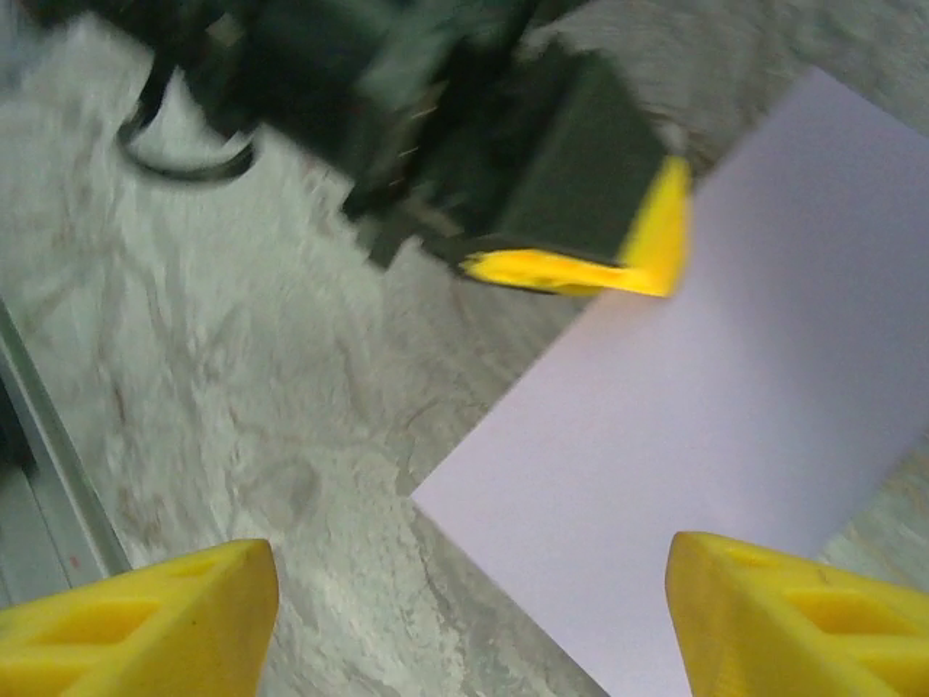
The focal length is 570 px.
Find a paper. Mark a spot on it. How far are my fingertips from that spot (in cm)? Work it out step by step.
Where the fingertips would meet: at (472, 563), depth ≈ 9.3 cm
Paper: at (743, 407), depth ≈ 16.9 cm
Forward = object depth − fingertip depth = 16.9 − 9.3 = 7.6 cm
Right of the fingertips ≈ 8.2 cm
Down from the fingertips ≈ -1.8 cm
Straight-line distance = √(forward² + right² + down²) = √(7.6² + 8.2² + (-1.8)²) = 11.3 cm
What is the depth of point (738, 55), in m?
0.251
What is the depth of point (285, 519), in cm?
23.0
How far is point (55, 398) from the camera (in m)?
0.308
